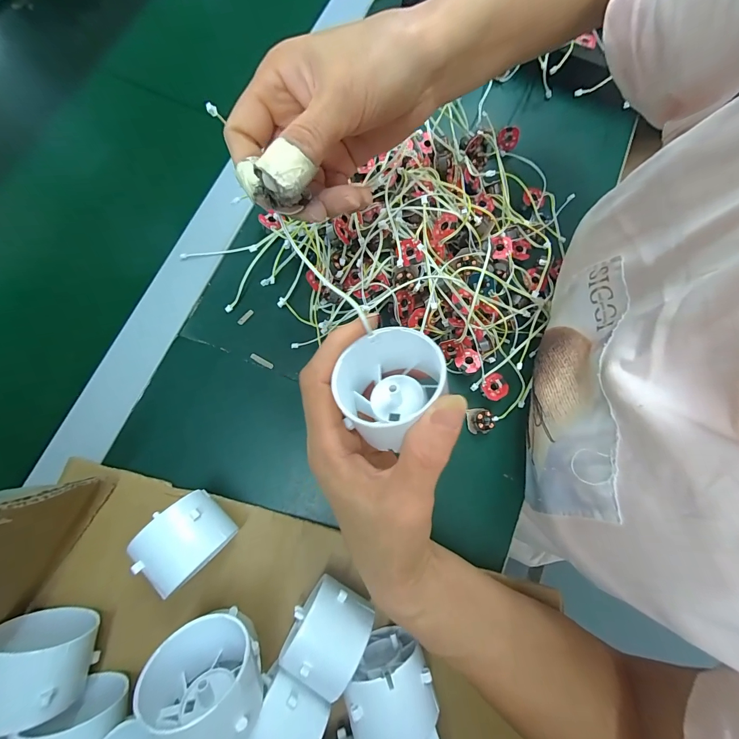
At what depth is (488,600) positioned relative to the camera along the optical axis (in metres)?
0.195

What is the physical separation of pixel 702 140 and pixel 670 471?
15.0cm

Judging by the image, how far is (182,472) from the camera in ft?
0.823

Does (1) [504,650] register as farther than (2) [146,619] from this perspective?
No

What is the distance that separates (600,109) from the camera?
1.138 ft

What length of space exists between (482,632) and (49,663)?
22.4 cm

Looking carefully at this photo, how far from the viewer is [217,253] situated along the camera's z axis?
0.289 metres

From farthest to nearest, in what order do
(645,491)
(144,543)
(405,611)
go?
1. (144,543)
2. (405,611)
3. (645,491)

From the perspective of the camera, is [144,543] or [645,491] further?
[144,543]

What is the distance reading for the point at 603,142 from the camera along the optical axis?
35.3cm

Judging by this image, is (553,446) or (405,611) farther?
(553,446)

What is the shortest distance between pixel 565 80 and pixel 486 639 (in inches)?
18.77

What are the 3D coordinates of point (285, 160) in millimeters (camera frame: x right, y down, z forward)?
(-37, -92, 156)

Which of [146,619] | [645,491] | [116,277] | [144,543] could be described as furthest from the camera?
[116,277]

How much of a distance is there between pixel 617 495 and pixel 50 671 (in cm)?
29.4

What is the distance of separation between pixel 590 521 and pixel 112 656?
11.27 inches

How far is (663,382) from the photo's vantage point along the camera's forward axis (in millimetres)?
155

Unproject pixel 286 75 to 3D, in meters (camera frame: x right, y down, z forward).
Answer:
(-0.039, -0.137, 0.164)

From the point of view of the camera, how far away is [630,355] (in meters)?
0.168

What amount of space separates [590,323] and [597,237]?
0.166ft

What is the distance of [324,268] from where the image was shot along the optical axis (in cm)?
26.5

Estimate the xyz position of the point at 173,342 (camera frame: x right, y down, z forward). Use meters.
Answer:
(-0.150, -0.021, 0.272)

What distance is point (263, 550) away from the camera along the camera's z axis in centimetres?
23.3
